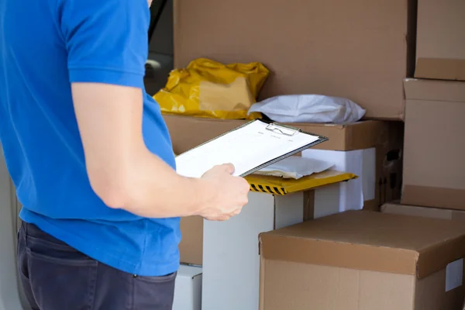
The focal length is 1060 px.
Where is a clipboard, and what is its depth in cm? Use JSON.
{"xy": [256, 160], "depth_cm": 183.7}
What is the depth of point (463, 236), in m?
2.391
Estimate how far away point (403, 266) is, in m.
2.222
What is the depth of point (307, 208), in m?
2.606
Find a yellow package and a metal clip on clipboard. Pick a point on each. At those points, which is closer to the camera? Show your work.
Yellow package: at (212, 89), depth: about 285.2 cm
Metal clip on clipboard: at (282, 129), depth: about 197.6 cm
Compare the depths: 197.6 < 285.2
Answer: metal clip on clipboard
